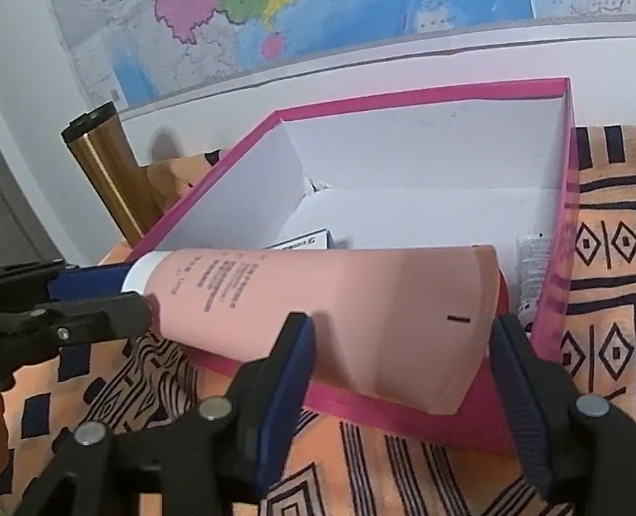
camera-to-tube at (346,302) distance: 131 millimeters
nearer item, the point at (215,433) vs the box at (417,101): the point at (215,433)
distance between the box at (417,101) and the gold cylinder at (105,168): 395 millimeters
